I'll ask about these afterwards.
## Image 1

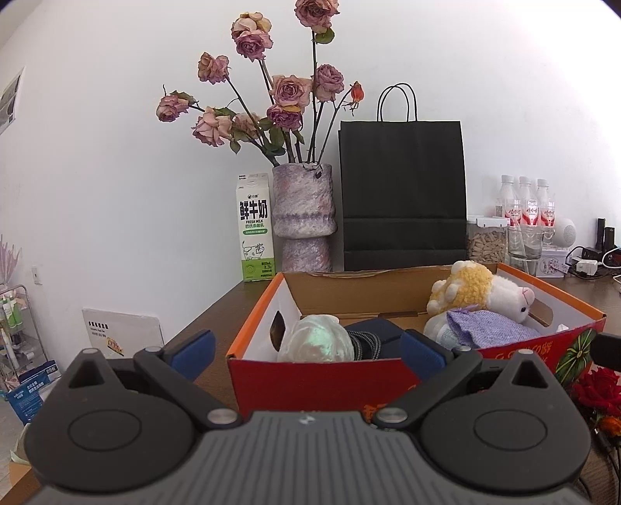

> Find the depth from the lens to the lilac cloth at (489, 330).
Roughly 21.7 cm
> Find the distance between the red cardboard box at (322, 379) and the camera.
Roughly 17.0 cm
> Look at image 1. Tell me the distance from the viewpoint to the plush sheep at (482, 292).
Roughly 27.2 cm
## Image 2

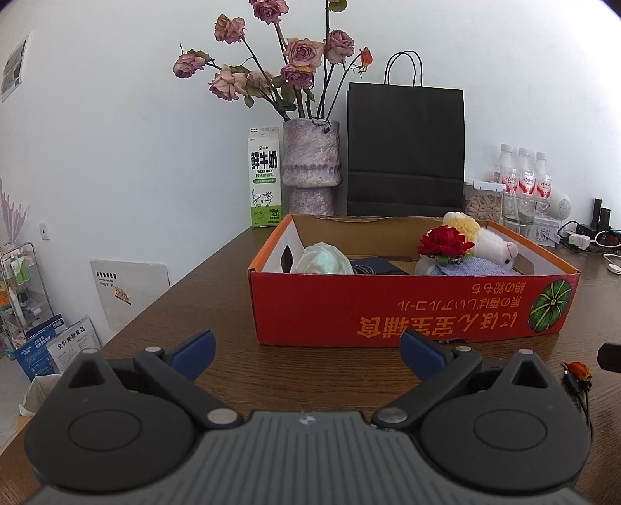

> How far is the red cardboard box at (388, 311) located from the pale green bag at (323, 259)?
Roughly 7.9 cm
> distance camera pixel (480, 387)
Roughly 7.8 cm
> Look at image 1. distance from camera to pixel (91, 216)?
Roughly 78.6 cm
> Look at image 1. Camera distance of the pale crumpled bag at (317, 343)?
Roughly 21.0 cm
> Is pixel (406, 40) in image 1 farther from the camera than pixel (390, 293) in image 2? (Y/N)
Y
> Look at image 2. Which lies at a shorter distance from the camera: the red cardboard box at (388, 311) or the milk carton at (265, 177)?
The red cardboard box
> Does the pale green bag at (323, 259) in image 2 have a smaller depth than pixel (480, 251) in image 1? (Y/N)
Y
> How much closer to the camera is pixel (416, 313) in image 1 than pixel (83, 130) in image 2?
36.8 cm
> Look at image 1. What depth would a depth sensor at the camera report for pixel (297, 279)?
Roughly 39.6 cm
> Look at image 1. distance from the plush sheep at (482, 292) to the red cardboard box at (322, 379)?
Roughly 21.0 cm
